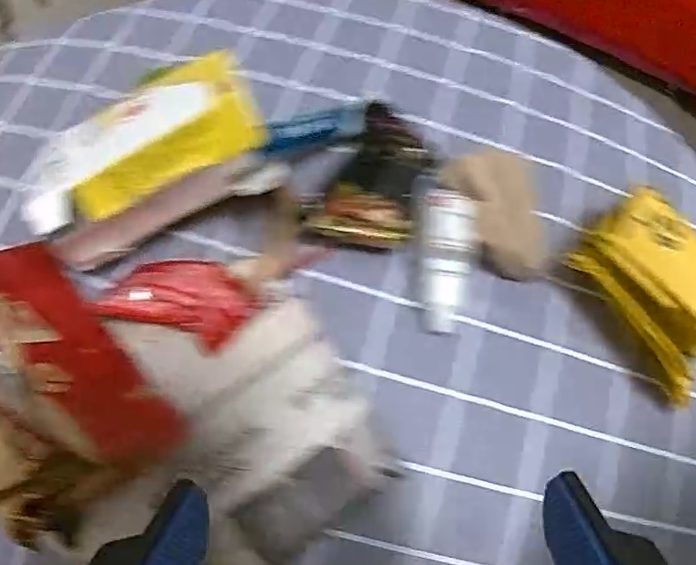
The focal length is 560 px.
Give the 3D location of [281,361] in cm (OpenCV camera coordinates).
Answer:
(-2.6, 3.0, 21.3)

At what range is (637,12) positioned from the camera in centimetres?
111.4

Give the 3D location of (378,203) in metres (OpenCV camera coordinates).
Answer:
(0.013, -0.034, 0.241)

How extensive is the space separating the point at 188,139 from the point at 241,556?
5.94 inches

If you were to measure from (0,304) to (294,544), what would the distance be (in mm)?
138

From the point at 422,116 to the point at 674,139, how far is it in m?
0.165

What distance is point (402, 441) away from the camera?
8.54 inches

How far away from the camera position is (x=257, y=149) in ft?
0.695

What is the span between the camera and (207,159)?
0.643 ft

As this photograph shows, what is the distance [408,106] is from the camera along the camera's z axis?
286mm

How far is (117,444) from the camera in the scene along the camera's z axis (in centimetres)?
16.1

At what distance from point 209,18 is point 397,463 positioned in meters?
0.266

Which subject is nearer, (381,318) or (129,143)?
(129,143)

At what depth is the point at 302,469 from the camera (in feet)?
0.651

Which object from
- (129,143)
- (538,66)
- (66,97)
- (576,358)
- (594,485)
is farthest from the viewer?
(538,66)

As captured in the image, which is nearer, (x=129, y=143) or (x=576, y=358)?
(x=129, y=143)

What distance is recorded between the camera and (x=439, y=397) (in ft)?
0.742

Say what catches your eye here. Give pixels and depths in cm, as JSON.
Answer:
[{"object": "crumpled yellow bag", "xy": [671, 287], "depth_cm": 20.8}, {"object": "small white bottle", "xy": [447, 250], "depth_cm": 23.2}, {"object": "yellow box", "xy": [168, 141], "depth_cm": 19.2}, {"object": "tan wrapper", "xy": [502, 214], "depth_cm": 23.7}]
